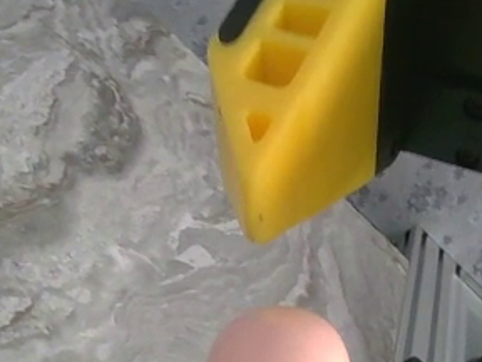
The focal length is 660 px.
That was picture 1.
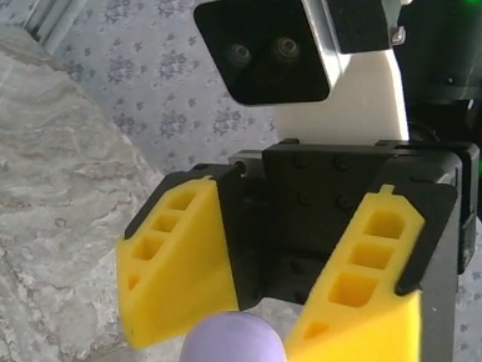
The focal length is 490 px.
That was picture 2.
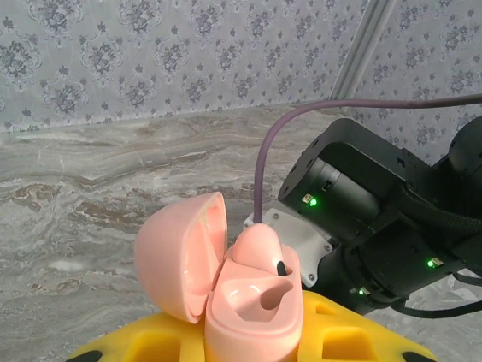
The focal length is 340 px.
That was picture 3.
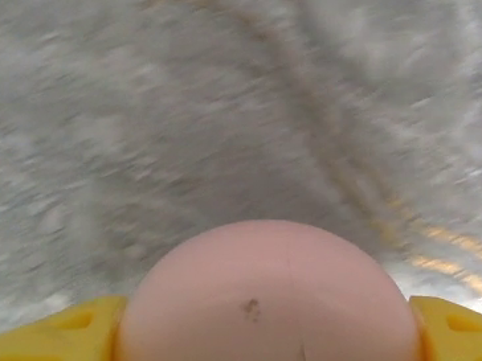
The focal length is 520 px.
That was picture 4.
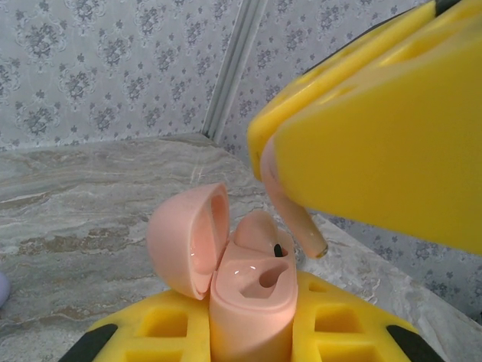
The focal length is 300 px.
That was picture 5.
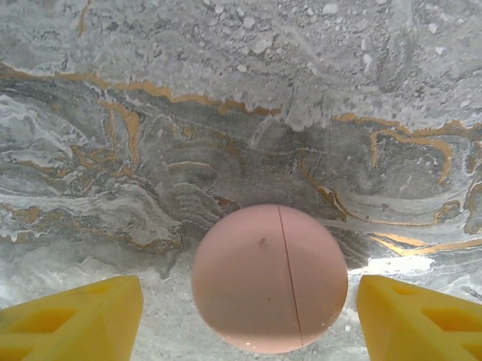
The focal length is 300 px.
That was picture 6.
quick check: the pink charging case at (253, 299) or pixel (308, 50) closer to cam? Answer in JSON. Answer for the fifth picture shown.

{"answer": "pink charging case at (253, 299)"}

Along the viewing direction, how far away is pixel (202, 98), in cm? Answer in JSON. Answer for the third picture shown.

{"answer_cm": 66.2}

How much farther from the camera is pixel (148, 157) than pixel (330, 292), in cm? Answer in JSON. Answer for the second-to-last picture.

{"answer_cm": 51.1}

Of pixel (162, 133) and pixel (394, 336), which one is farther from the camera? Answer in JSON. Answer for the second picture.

{"answer": "pixel (162, 133)"}

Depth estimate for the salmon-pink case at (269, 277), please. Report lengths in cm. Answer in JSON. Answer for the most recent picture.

{"answer_cm": 7.3}

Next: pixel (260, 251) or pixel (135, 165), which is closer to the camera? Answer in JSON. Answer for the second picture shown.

{"answer": "pixel (260, 251)"}

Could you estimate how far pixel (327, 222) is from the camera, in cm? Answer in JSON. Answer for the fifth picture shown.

{"answer_cm": 61.4}

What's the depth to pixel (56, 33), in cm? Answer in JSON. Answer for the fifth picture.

{"answer_cm": 43.9}

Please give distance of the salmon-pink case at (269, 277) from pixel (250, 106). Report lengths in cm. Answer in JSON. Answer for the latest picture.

{"answer_cm": 5.4}

